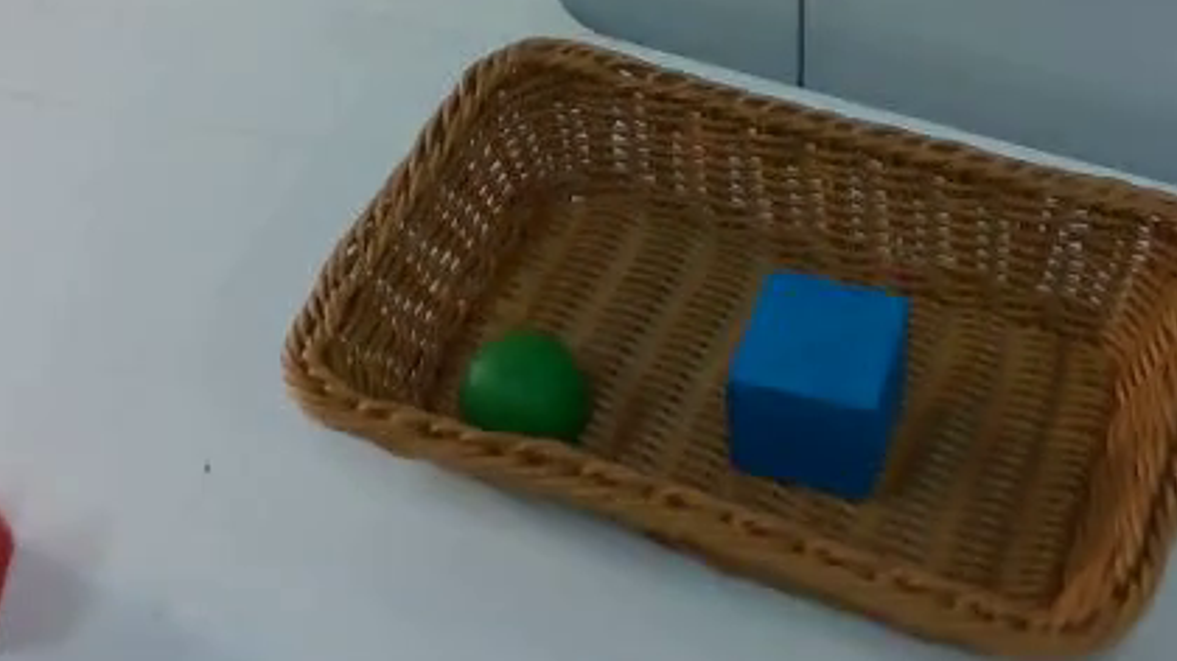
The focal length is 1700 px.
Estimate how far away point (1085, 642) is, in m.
0.48
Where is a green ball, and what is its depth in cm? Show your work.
Location: (522, 379)
Opposite edges: (466, 374), (588, 390)
Span in the image = sqrt((588 - 466)**2 + (390 - 374)**2) = 123 px
Real span ~ 4.1 cm
Distance = focal length * real span / span in the image = 1700 * 4.1 / 123 = 56.7 cm
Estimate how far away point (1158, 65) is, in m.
0.69
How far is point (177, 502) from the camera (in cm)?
60.5
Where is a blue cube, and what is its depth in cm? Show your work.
Location: (814, 393)
Opposite edges: (790, 483), (842, 283)
Span in the image = sqrt((842 - 790)**2 + (483 - 283)**2) = 207 px
Real span ~ 7.0 cm
Distance = focal length * real span / span in the image = 1700 * 7.0 / 207 = 57.5 cm
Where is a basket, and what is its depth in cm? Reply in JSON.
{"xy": [589, 197], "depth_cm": 67.5}
